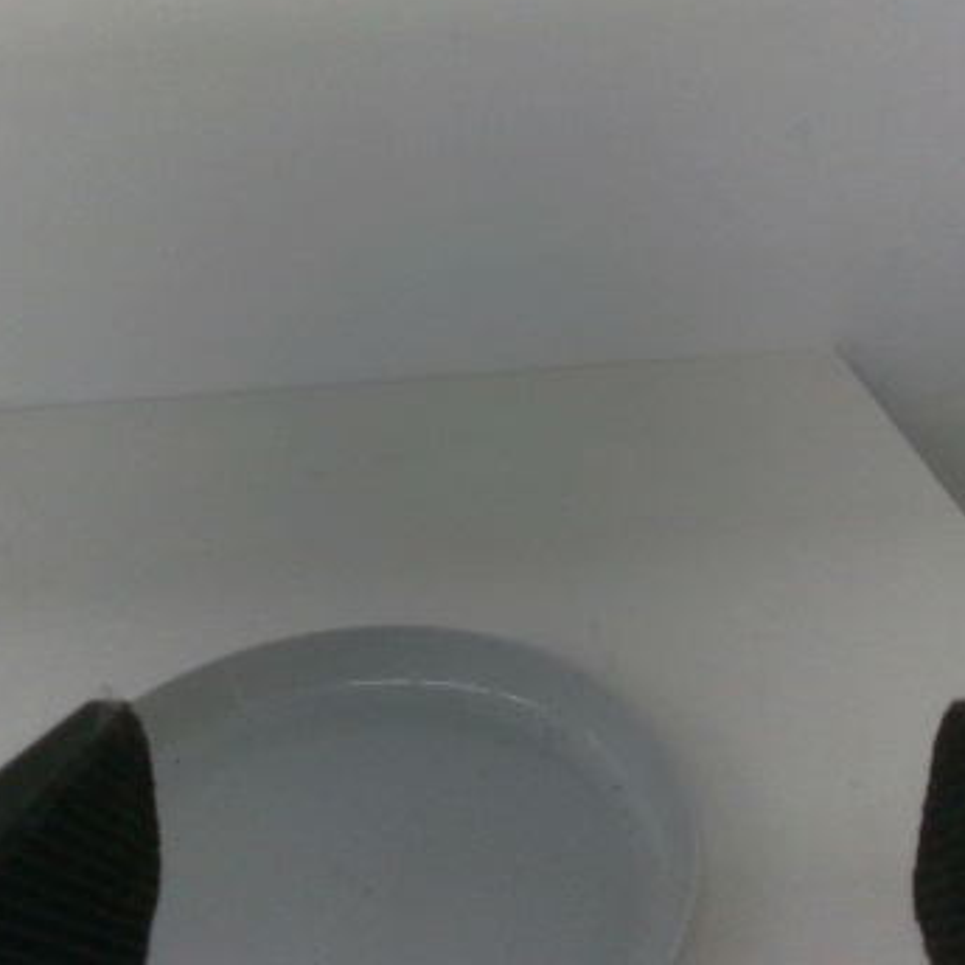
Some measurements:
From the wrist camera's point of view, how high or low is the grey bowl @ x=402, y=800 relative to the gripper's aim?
Around 15.1 cm down, I think.
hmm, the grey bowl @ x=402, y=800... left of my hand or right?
Left, judging by the image.
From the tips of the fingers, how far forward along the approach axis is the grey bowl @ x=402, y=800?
The grey bowl @ x=402, y=800: 21.2 cm.
